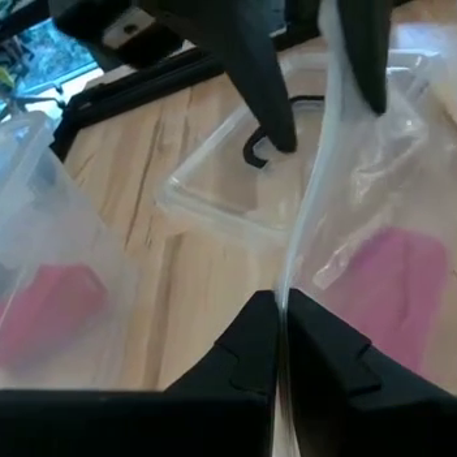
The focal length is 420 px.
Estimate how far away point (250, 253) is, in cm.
33.3
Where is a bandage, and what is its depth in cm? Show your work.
Position in the image: (395, 281)
Edges: (354, 252), (437, 316)
Size in the image = sqrt((437 - 354)^2 + (316 - 252)^2) = 105 px
Real size: about 6.8 cm
Depth = focal length * real size / size in the image = 420 * 6.8 / 105 = 27.2 cm
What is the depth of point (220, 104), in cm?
51.0
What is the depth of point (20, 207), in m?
0.248
